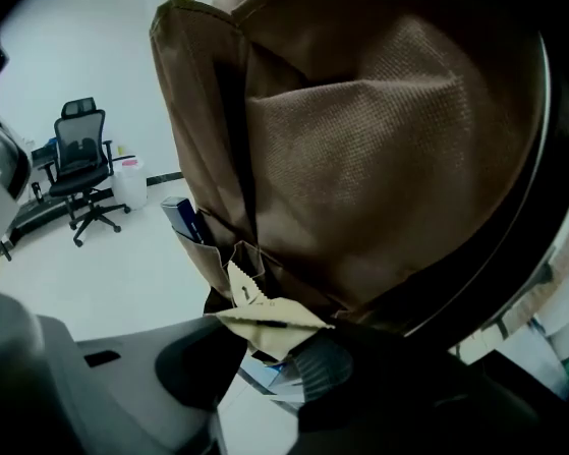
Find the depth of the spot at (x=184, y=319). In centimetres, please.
56.3 centimetres.
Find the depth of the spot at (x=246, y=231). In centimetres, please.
13.9 centimetres.
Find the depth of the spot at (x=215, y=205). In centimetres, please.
13.7 centimetres.
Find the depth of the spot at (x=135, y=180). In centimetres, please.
108.4 centimetres.
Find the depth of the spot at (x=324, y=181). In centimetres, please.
6.2 centimetres.
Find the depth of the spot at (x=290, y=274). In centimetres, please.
13.5 centimetres.
